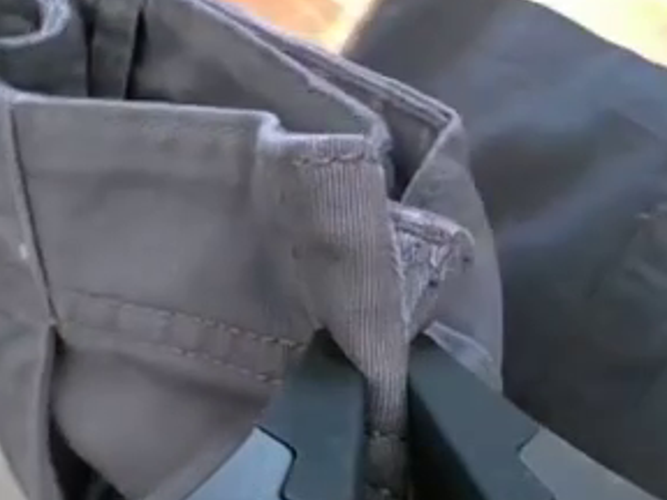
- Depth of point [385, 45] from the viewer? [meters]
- about 0.346m
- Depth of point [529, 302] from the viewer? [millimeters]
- about 277mm
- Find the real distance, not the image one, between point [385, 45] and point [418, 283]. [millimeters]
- about 259mm
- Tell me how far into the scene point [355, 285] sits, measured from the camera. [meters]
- about 0.095m
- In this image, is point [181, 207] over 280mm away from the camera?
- no
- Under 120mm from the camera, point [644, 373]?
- no
